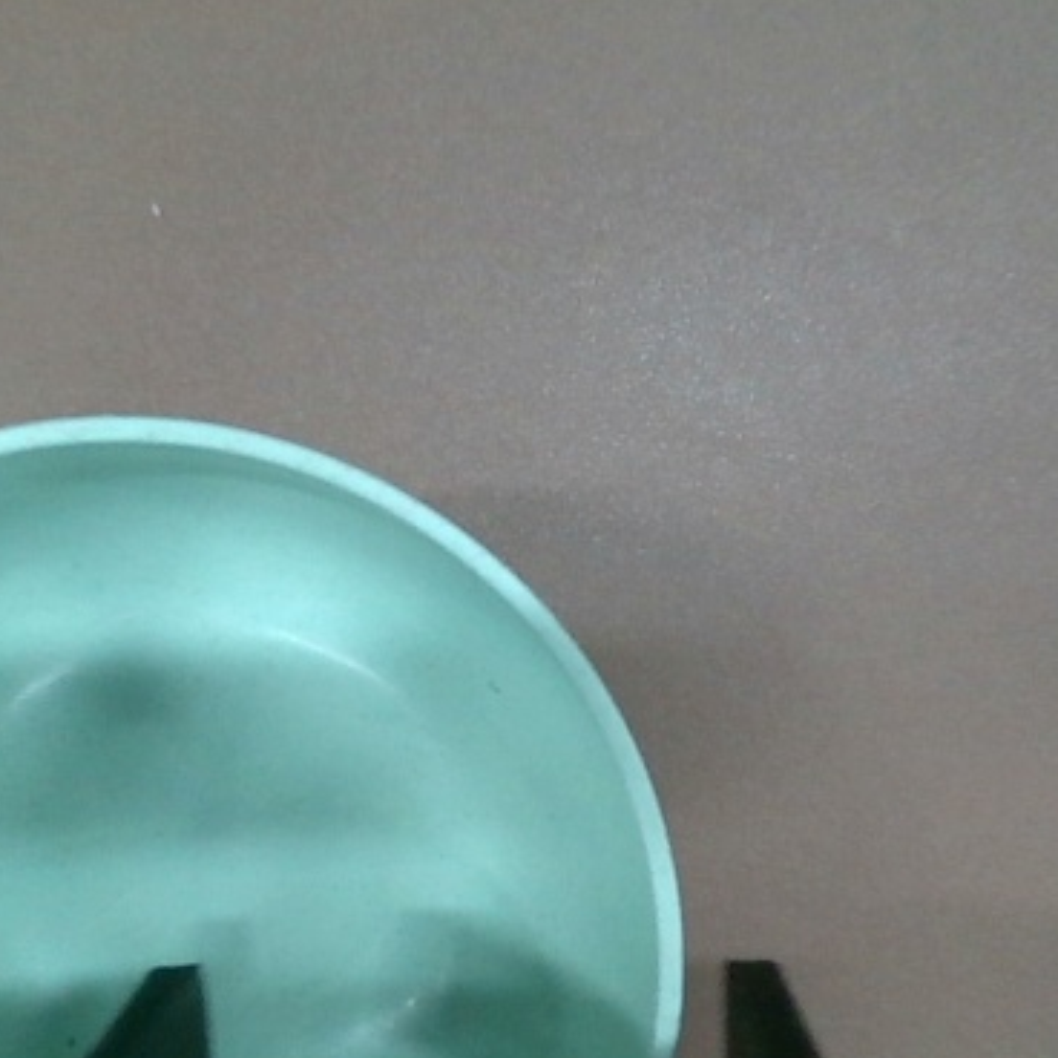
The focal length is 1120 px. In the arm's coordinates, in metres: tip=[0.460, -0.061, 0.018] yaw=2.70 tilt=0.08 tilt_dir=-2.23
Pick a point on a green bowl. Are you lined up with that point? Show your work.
Green bowl: pixel (104, 800)
Where the gripper would land: (468, 978)
Gap right in the image ≈ -0.058 m
Gap up in the image ≈ 0.028 m
Image right, in the arm's axes = (cos(yaw), sin(yaw)) = (cos(2.70), sin(2.70)) = (-0.904, 0.427)
Image up, in the arm's axes = (-sin(yaw), cos(yaw)) = (-0.427, -0.904)
Move = gap right × image right + gap up × image up = -0.058 × (-0.904, 0.427) + 0.028 × (-0.427, -0.904) = (0.040, -0.050) m
Target = tip + move = (0.460, -0.061) + (0.040, -0.050) = (0.500, -0.111) m
Distance to move = √(0.040² + (-0.050)²) = 0.064 m
Lined up (within 0.02 m)? 0.064 ≥ 0.02, so no
